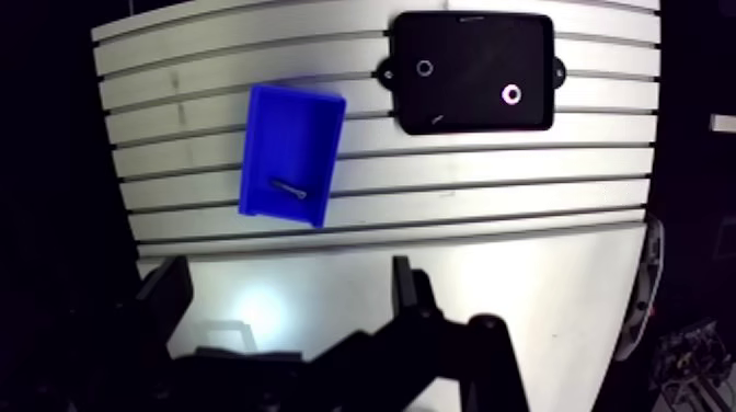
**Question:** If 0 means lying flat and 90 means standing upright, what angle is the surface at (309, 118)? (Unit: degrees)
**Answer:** approximately 4°

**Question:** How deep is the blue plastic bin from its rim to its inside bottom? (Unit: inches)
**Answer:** approximately 2.8 inches

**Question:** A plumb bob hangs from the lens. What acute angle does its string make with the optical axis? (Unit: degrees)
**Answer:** approximately 20°

